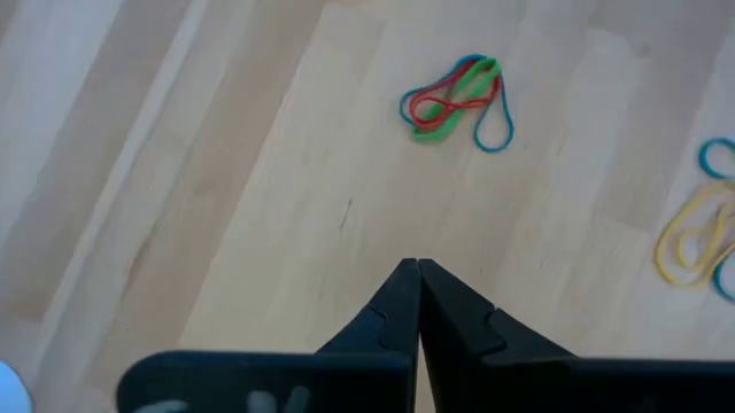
Q1. What is the depth value of the pale wooden bench near (254, 207)?
(a) 10.4 inches (b) 19.7 inches
A1. a

Q2. Guess how far point (385, 90) is from the lens.
(a) 10.6 inches (b) 37.7 inches (c) 24.7 inches (d) 16.2 inches
A2. a

Q3. Could you estimate how far point (629, 283) is from the camera?
(a) 10.2 inches (b) 78.3 inches (c) 20.1 inches (d) 39.7 inches
A3. a

Q4. Point (218, 188) is how far from the camera?
(a) 19.1 inches (b) 10.4 inches (c) 5.7 inches (d) 3.1 inches
A4. b

Q5. Please report the distance between the lens and point (10, 280).
(a) 20.2 inches (b) 40.1 inches (c) 10.2 inches
A5. c

Q6. Guess how far point (354, 260) is from the lens.
(a) 10.2 inches (b) 2.5 inches (c) 4.0 inches (d) 6.4 inches
A6. a

Q7. Tell me the distance between point (223, 88) and the pale wooden bench near (254, 207).
(a) 5.9 inches (b) 3.6 inches
A7. b

